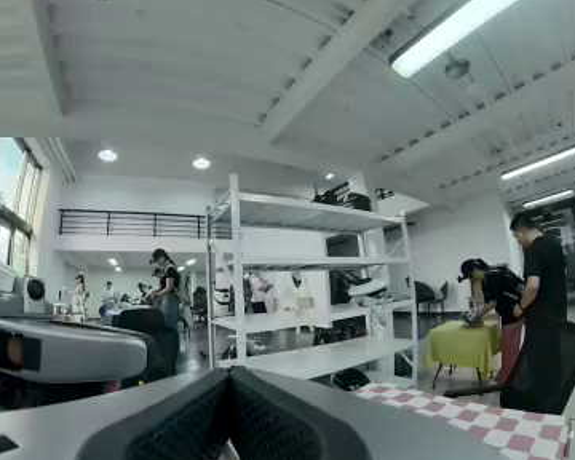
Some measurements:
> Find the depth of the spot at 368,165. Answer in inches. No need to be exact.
136 in
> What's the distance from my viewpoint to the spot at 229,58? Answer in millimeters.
1616 mm
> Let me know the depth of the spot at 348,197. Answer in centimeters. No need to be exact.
241 cm
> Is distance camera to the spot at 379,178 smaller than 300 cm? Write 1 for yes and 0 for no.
0
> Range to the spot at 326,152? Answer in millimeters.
2985 mm
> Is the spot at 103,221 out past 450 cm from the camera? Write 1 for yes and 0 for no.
1
